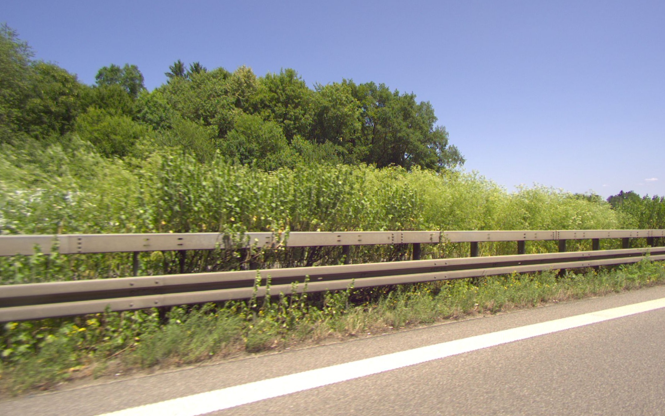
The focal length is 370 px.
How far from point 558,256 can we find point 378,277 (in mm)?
4357

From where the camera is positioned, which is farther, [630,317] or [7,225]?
[630,317]

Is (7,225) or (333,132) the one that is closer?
(7,225)

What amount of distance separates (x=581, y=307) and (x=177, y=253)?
612 centimetres

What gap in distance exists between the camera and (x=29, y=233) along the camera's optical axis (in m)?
4.11

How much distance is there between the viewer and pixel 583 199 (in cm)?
910

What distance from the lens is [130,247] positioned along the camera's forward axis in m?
3.80

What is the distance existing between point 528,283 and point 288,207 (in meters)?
4.34

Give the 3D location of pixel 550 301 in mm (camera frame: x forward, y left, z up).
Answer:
(6065, -3618, -1486)

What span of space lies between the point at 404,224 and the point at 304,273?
2015 millimetres

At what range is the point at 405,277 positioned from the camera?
5253 mm

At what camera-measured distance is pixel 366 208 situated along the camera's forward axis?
5560 mm

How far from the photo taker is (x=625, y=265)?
323 inches

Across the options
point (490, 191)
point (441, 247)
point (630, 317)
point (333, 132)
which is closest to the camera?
point (630, 317)

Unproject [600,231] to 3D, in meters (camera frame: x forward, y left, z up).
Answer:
(8.19, -6.01, -0.50)

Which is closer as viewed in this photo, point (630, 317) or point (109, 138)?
point (630, 317)

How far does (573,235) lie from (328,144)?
3388 centimetres

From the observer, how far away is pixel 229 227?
435 centimetres

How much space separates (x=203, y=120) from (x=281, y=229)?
118ft

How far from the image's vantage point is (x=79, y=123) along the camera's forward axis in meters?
29.2

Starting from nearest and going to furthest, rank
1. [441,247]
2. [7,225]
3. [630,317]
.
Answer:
[7,225]
[630,317]
[441,247]

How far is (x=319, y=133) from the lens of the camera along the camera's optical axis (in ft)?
149

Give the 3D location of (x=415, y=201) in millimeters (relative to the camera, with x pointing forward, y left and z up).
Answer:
(5767, -1296, 107)
